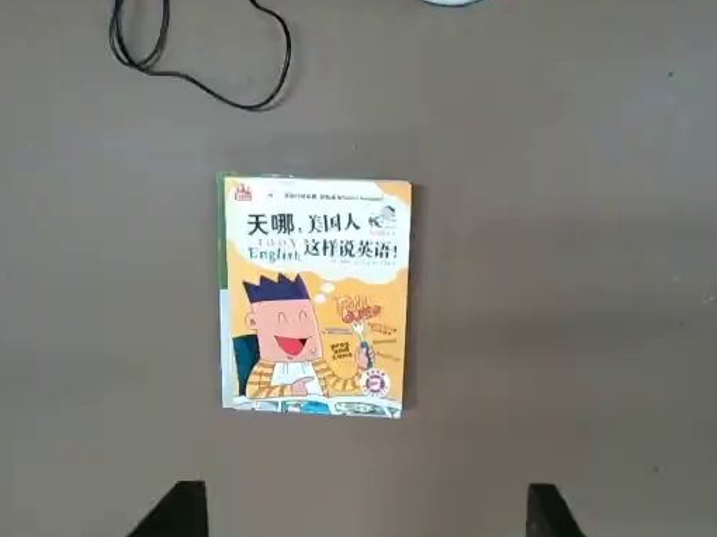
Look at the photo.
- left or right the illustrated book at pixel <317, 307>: left
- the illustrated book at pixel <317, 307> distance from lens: 53.6 centimetres
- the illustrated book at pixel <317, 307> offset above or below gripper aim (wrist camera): 0.9 centimetres up
